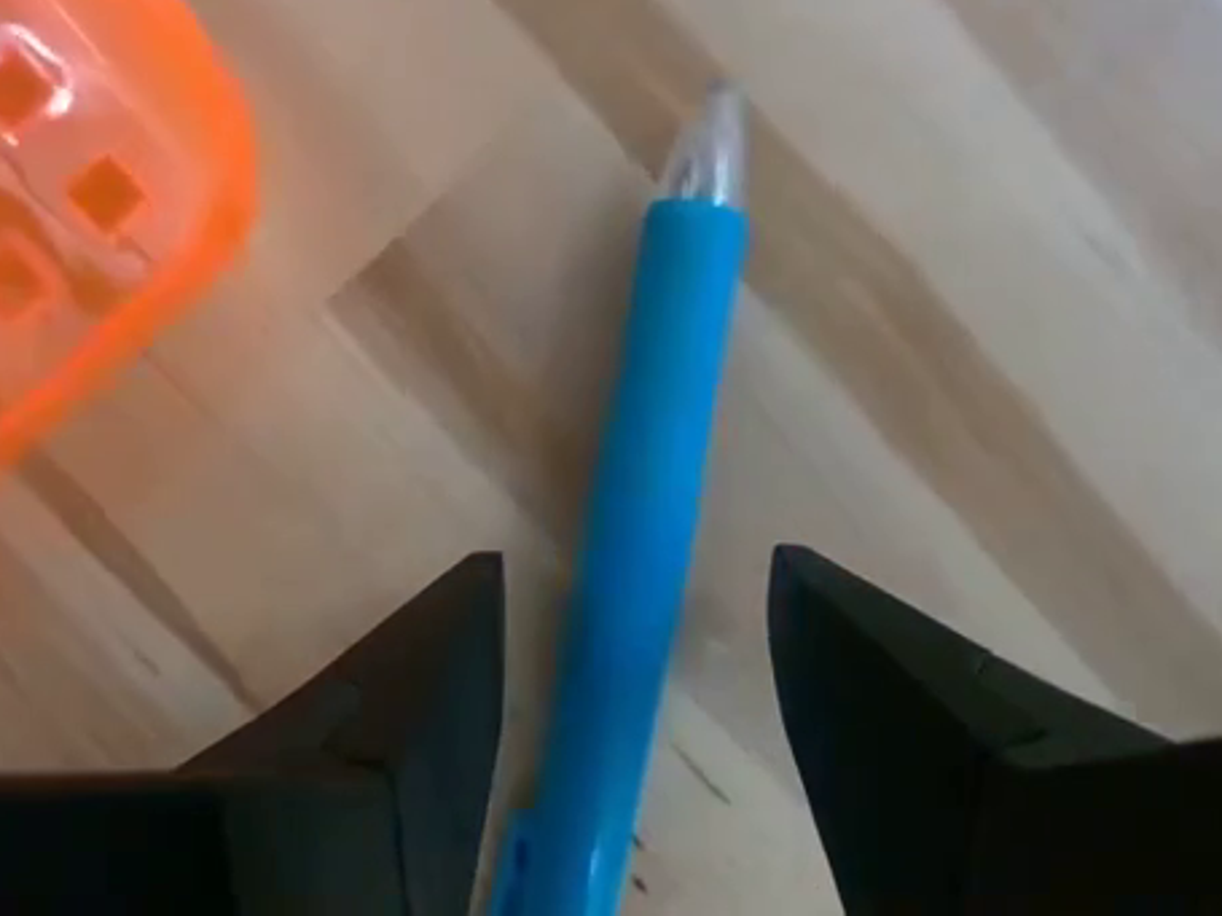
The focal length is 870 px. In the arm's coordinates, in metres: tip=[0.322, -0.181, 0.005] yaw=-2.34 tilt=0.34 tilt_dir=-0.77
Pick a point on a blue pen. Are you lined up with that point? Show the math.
Blue pen: at (656, 433)
Where the gripper would land: (634, 581)
Error right in the picture ≈ 0.002 m
Error up in the picture ≈ 0.019 m
Picture right, in the arm's axes = (cos(yaw), sin(yaw)) = (cos(-2.34), sin(-2.34)) = (-0.696, -0.718)
Picture up, in the arm's axes = (-sin(yaw), cos(yaw)) = (0.718, -0.696)
Move = error right · picture right + error up · picture up = 0.002 · (-0.696, -0.718) + 0.019 · (0.718, -0.696) = (0.012, -0.015) m
New position = tip + move = (0.322, -0.181) + (0.012, -0.015) = (0.334, -0.196) m
Length of the move = √(0.012² + (-0.015)²) = 0.019 m
Lined up (within 0.02 m)? 0.019 < 0.02, so yes
